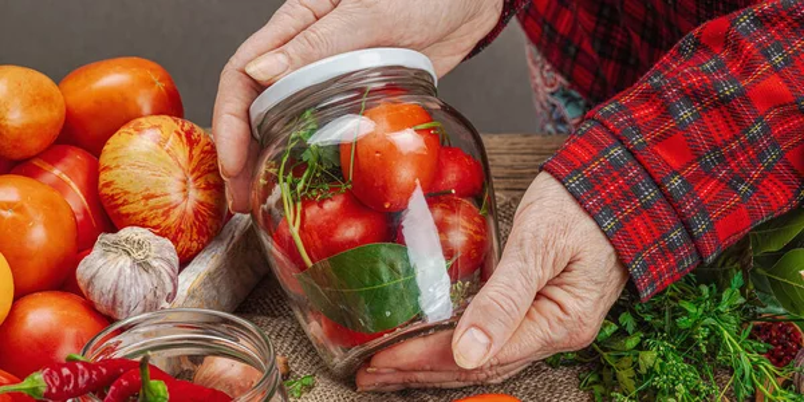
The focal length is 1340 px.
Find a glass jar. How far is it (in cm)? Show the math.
Position in the image: (371, 201)
Edges: (347, 54), (393, 343)
Size in pixels = sqrt((393 - 347)^2 + (343 - 54)^2) = 293 px
Physical size ≈ 13.3 cm
Distance from the camera = focal length * physical size / size in pixels = 1340 * 13.3 / 293 = 60.8 cm
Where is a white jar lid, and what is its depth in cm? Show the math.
Position in the image: (335, 71)
Edges: (252, 103), (426, 56)
Size in pixels = sqrt((426 - 252)^2 + (103 - 56)^2) = 180 px
Physical size ≈ 8.2 cm
Distance from the camera = focal length * physical size / size in pixels = 1340 * 8.2 / 180 = 61.0 cm
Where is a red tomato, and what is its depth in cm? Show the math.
Position in the image: (164, 182)
Edges: (121, 129), (211, 240)
Size in pixels = sqrt((211 - 121)^2 + (240 - 129)^2) = 143 px
Physical size ≈ 7.1 cm
Distance from the camera = focal length * physical size / size in pixels = 1340 * 7.1 / 143 = 66.5 cm
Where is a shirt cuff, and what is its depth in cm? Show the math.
Position in the image: (625, 207)
Edges: (572, 136), (677, 279)
Size in pixels = sqrt((677 - 572)^2 + (279 - 136)^2) = 177 px
Physical size ≈ 8.3 cm
Distance from the camera = focal length * physical size / size in pixels = 1340 * 8.3 / 177 = 62.8 cm
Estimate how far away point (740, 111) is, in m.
0.627
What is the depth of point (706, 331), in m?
0.624
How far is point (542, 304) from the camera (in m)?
0.629
